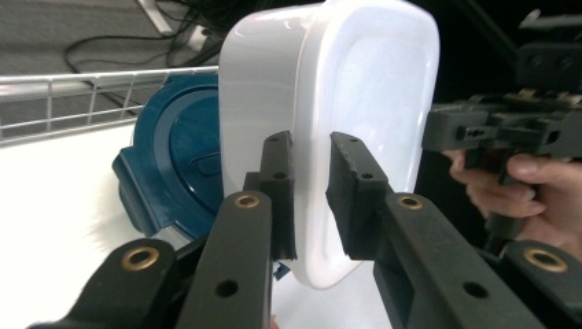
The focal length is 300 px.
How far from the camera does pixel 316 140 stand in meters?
0.11

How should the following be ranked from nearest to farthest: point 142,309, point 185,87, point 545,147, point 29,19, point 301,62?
point 142,309, point 301,62, point 545,147, point 185,87, point 29,19

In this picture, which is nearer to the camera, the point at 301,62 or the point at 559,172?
the point at 301,62

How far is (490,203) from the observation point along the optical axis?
23.0 cm

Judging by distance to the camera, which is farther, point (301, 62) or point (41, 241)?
point (41, 241)

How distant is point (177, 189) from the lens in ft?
0.54

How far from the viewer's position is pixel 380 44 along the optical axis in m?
0.15

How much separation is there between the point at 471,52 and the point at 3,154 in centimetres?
128.5

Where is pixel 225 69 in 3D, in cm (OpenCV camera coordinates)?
(-3.3, -4.8, 14.8)

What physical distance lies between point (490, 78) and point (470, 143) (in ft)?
3.66

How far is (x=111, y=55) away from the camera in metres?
1.35

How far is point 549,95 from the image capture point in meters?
0.21

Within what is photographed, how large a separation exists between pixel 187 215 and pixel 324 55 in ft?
0.36

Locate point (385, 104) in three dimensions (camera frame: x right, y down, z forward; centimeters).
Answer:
(5.2, -3.3, 16.4)

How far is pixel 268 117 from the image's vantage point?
13.1cm

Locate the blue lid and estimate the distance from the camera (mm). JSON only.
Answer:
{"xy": [180, 161], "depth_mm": 177}

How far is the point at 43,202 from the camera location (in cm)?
18.7

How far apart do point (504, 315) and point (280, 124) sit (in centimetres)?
9.8
